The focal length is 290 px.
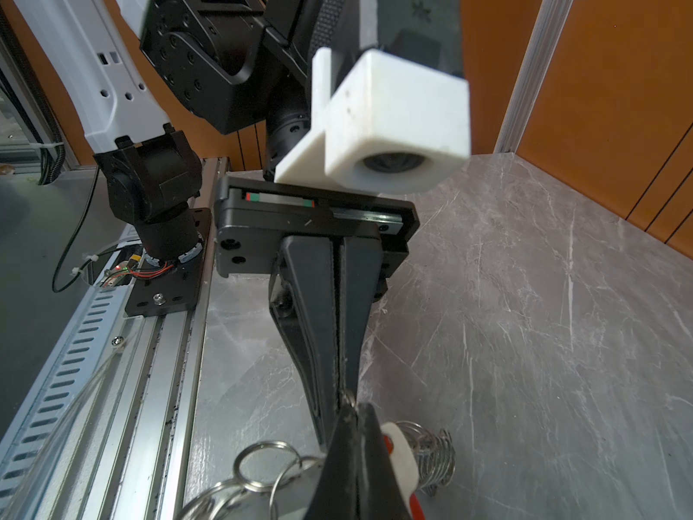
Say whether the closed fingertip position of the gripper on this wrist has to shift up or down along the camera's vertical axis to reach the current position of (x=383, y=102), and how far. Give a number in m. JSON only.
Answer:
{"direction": "up", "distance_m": 0.081}

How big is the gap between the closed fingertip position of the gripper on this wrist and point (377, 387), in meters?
0.19

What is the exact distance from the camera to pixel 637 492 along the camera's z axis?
22.2 cm

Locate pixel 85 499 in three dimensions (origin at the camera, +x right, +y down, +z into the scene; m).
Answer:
(-0.182, 0.156, 0.216)

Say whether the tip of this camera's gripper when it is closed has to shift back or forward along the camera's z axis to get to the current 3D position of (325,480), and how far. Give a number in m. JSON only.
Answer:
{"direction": "back", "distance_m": 0.030}

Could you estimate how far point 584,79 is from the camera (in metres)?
0.58

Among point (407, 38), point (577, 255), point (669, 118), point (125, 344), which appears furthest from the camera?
point (669, 118)

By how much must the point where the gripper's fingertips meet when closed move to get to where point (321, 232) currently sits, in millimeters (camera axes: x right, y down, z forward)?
(-13, -59, 33)

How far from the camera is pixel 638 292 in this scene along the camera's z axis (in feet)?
1.24

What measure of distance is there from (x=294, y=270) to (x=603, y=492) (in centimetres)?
29.0

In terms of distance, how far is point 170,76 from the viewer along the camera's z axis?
0.631ft

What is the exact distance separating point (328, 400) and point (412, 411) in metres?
0.18

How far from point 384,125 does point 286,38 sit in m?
0.13

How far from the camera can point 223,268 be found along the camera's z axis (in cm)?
15.2

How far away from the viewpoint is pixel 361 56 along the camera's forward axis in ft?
0.22

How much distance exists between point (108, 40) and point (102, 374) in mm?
280

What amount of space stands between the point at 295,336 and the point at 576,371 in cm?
30.6

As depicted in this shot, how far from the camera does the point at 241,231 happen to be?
4.72 inches

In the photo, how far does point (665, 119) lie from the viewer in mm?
470

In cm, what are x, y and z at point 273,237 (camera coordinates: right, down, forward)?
(-3.1, -0.9, 12.7)

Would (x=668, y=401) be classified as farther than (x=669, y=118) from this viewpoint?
No

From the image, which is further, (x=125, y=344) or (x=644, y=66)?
(x=644, y=66)

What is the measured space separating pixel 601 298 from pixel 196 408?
479mm

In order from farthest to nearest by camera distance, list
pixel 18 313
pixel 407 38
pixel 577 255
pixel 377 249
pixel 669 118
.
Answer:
pixel 669 118, pixel 577 255, pixel 18 313, pixel 377 249, pixel 407 38

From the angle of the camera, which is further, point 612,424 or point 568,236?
point 568,236

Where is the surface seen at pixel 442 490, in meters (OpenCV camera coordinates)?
(0.072, 0.161, 0.221)

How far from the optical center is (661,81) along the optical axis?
1.532 feet
